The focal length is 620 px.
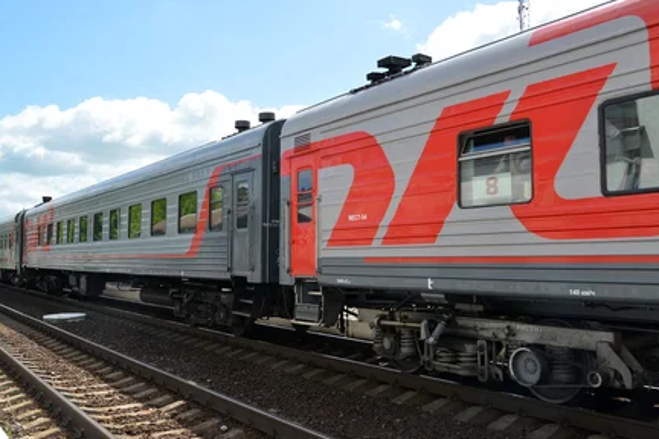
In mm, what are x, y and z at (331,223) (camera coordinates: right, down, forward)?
(31, 45, 7545)

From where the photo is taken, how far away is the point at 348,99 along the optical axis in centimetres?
744

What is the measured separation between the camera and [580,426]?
5.24 metres

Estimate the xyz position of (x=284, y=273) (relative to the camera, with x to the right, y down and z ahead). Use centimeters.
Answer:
(-63, 76, 876)

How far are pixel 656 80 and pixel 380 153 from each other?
9.89 ft

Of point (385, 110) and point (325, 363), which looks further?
point (325, 363)

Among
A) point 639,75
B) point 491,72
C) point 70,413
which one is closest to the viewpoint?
point 639,75

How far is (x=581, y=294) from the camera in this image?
4649 millimetres

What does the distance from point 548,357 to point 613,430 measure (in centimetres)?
78

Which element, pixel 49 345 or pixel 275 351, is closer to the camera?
pixel 275 351

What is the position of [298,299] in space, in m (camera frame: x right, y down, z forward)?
(-0.43, 1.10, 8.49)

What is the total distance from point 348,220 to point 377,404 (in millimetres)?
2082

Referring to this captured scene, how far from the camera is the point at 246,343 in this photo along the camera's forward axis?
33.0ft

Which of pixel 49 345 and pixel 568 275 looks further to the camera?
pixel 49 345

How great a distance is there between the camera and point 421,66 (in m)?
7.12

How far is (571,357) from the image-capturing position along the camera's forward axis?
5391mm

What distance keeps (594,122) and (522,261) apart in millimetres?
1278

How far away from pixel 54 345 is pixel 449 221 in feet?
30.2

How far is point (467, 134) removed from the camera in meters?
5.69

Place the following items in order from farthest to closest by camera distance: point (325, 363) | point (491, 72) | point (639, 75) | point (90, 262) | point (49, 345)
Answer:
1. point (90, 262)
2. point (49, 345)
3. point (325, 363)
4. point (491, 72)
5. point (639, 75)

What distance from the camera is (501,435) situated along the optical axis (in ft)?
17.5

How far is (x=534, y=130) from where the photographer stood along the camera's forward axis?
506 centimetres

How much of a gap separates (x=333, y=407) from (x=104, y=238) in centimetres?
1115
